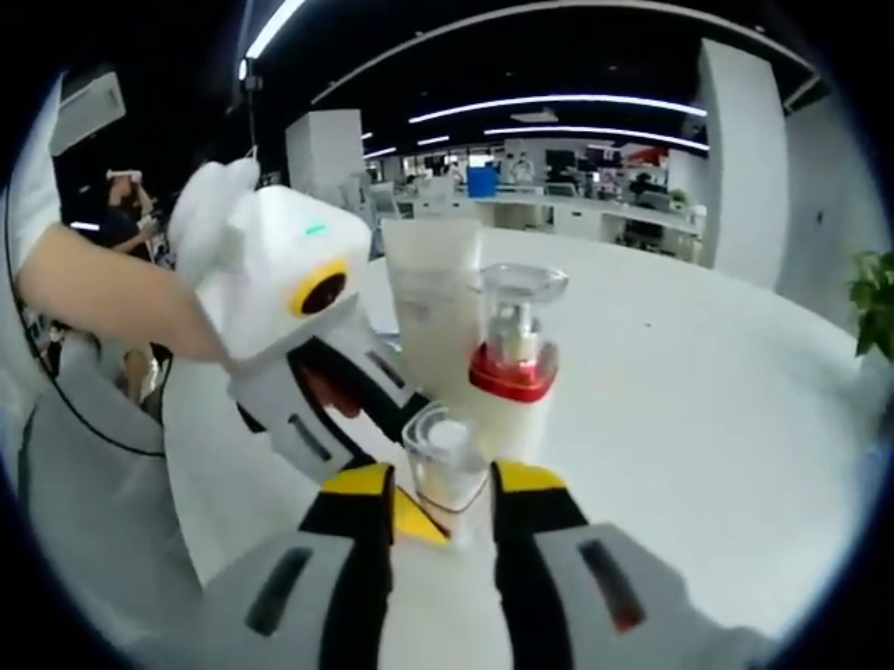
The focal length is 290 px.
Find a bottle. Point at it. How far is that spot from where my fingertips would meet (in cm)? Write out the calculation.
Where the fingertips would meet: at (468, 452), depth: about 12.8 cm
Bottle: at (513, 369), depth: about 11.8 cm
Ahead = object depth - fingertip depth = 11.8 - 12.8 = -1.0 cm
Right of the fingertips: about 1.7 cm
Down from the fingertips: about -4.1 cm
Distance = sqrt(ahead^2 + right^2 + down^2) = sqrt((-1.0)^2 + 1.7^2 + (-4.1)^2) = 4.5 cm
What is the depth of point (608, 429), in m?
0.23
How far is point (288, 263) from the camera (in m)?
0.08
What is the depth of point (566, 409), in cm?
26.1
